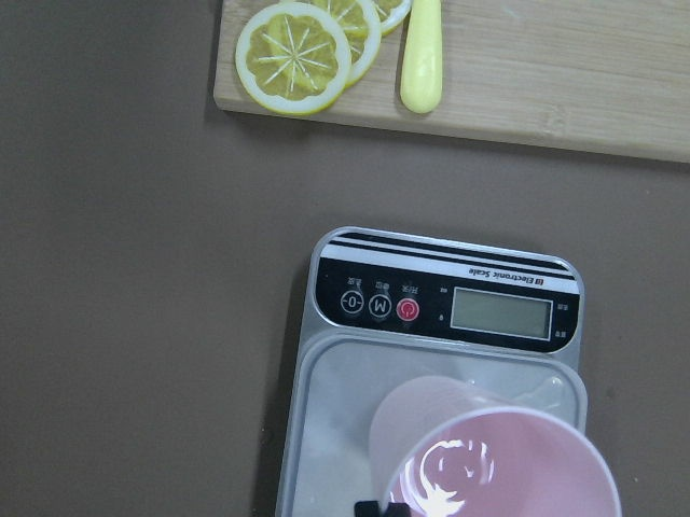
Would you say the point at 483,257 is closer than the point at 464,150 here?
Yes

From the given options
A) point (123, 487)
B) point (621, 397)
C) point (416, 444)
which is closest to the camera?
point (416, 444)

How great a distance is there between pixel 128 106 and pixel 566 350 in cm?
26.9

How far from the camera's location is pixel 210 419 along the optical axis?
26.6cm

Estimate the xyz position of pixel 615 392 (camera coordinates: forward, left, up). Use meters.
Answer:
(0.289, -0.156, -0.076)

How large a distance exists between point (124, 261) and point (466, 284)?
18.1 cm

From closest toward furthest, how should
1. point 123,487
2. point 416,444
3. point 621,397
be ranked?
point 416,444
point 123,487
point 621,397

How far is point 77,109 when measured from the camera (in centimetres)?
27.0

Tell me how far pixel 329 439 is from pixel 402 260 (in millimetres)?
96

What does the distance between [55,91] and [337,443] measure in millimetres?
237

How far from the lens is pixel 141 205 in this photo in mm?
270

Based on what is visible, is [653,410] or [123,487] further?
[653,410]

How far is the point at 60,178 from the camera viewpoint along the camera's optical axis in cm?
26.7

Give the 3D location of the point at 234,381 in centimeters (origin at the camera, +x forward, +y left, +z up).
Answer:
(26.8, 5.9, -6.4)

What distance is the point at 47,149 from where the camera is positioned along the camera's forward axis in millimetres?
267

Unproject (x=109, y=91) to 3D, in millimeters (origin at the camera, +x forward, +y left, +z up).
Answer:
(272, 128, 93)

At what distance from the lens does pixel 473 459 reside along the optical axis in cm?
23.0

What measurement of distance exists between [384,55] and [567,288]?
0.521ft

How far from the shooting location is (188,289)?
269 mm

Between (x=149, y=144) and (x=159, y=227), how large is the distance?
1.80 inches

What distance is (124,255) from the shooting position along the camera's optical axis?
26.7cm

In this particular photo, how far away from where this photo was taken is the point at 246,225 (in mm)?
274
